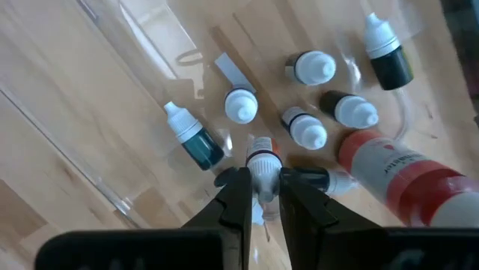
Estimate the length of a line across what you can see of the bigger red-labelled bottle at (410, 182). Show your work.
Physical size ~ 3.4 cm
Opposite edges: (395, 215), (424, 156)
Size in pixels = sqrt((424 - 395)**2 + (215 - 156)**2) = 66 px
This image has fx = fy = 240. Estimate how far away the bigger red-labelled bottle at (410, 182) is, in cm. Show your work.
Distance = focal length * physical size / size in pixels = 240 * 3.4 / 66 = 12.4 cm
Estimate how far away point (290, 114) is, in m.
0.16
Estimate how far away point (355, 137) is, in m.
0.17
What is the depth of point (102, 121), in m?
0.17
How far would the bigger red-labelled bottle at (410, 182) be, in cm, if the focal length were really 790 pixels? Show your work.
Distance = focal length * physical size / size in pixels = 790 * 3.4 / 66 = 40.7 cm
